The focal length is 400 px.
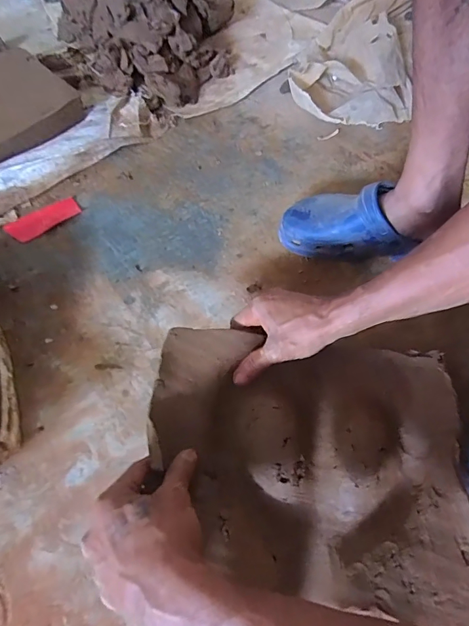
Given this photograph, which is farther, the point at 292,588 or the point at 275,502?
the point at 275,502

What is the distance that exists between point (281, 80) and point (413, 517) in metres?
0.816

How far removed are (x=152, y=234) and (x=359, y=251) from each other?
0.323 m

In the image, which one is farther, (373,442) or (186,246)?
(186,246)

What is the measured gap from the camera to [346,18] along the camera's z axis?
838mm

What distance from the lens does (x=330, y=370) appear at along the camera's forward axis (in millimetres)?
453

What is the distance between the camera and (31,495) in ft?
1.560

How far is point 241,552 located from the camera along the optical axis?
356 mm

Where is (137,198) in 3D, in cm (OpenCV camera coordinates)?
(-15.2, -19.2, 69.9)

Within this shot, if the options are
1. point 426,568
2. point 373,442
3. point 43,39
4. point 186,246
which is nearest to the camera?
point 426,568

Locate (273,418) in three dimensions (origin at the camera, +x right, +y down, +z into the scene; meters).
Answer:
(0.045, 0.108, 0.414)

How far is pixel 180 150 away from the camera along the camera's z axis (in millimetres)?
750

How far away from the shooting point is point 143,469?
1.216 ft

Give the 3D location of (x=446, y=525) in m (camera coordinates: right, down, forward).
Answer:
(0.196, 0.193, 0.348)

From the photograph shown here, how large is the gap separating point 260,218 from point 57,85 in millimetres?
529

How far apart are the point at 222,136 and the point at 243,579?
2.276 feet

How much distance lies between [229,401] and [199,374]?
0.140 feet

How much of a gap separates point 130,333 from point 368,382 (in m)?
0.318

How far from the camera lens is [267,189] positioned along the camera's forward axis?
676 mm

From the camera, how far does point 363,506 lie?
379mm

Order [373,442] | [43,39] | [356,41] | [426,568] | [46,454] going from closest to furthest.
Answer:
1. [426,568]
2. [373,442]
3. [46,454]
4. [356,41]
5. [43,39]

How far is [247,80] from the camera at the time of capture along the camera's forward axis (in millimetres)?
826
